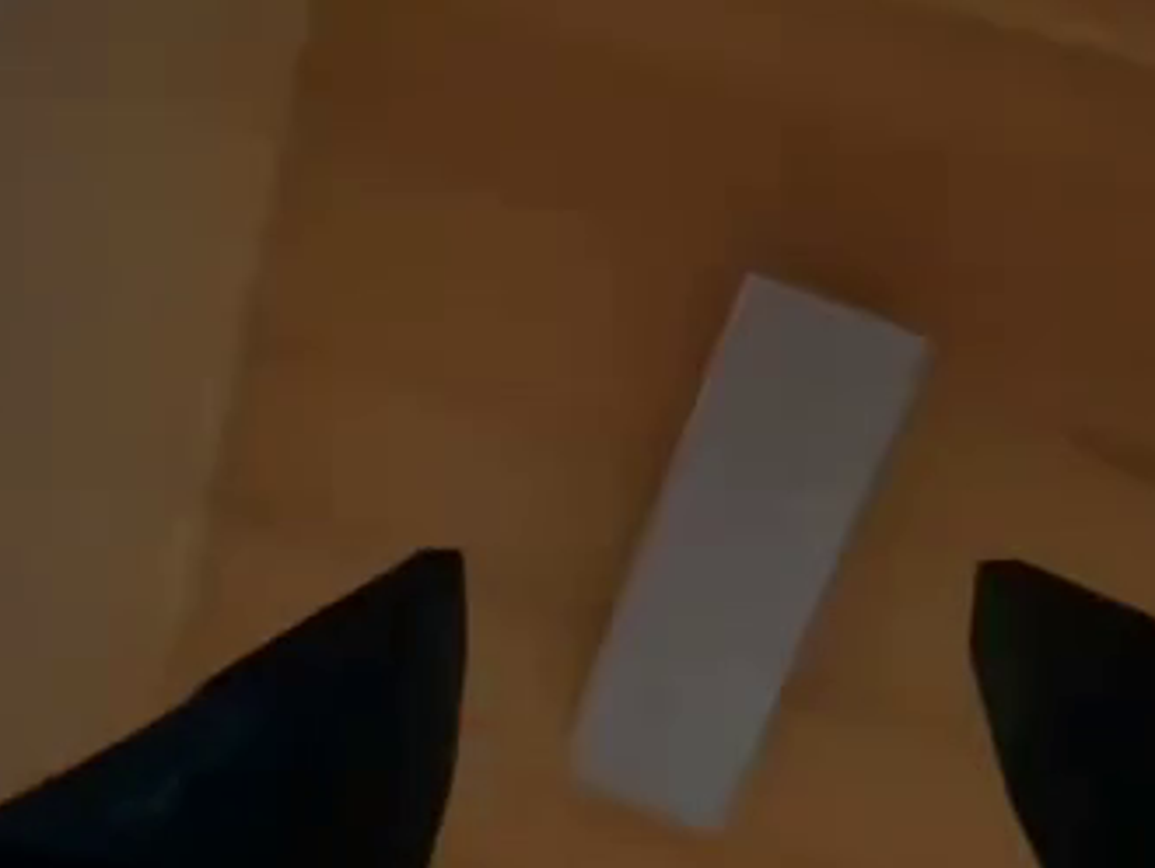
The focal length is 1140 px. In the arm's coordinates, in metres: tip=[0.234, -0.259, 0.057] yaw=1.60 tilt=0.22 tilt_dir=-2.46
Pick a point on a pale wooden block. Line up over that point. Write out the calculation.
Pale wooden block: at (817, 369)
Spot straight below the gripper: (749, 480)
Error right in the image ~ 0.008 m
Error up in the image ~ 0.015 m
Image right, in the arm's axes = (cos(yaw), sin(yaw)) = (cos(1.60), sin(1.60)) = (-0.029, 1.000)
Image up, in the arm's axes = (-sin(yaw), cos(yaw)) = (-1.000, -0.029)
Move = error right * image right + error up * image up = 0.008 * (-0.029, 1.000) + 0.015 * (-1.000, -0.029) = (-0.015, 0.008) m
New position = tip + move = (0.234, -0.259) + (-0.015, 0.008) = (0.219, -0.251) m
Length of the move = sqrt((-0.015)**2 + 0.008**2) = 0.017 m
Lined up already (within 0.02 m)? 0.017 < 0.02, so yes
